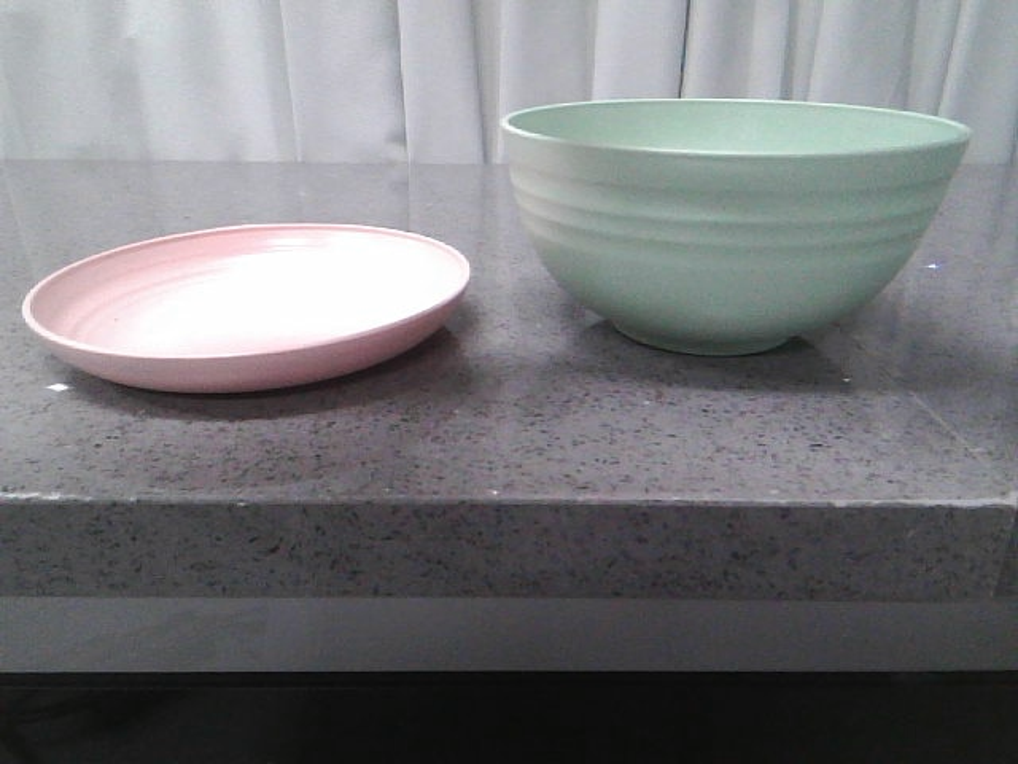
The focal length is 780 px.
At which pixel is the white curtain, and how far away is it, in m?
(81, 80), 0.804 m
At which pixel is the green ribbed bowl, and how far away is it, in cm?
(694, 226), 28.1 cm
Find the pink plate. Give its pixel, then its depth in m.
(145, 315), 0.394 m
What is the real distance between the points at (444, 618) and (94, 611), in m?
0.13
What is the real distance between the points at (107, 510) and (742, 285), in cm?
23.3
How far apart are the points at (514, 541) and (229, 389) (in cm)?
12.3
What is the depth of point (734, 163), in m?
0.27
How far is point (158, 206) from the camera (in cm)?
86.7
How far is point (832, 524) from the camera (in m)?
0.25
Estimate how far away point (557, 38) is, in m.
0.80
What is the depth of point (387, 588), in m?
0.26
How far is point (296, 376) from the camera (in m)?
0.30
